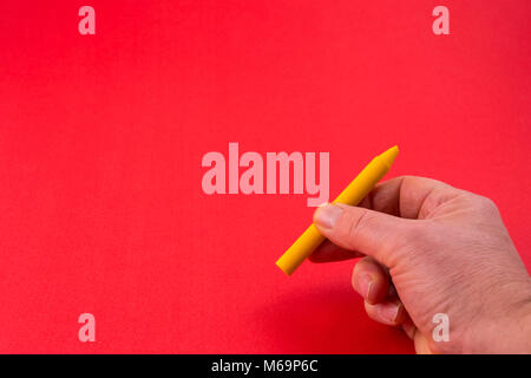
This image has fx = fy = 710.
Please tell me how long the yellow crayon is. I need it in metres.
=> 0.088
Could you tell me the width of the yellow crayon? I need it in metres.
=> 0.012
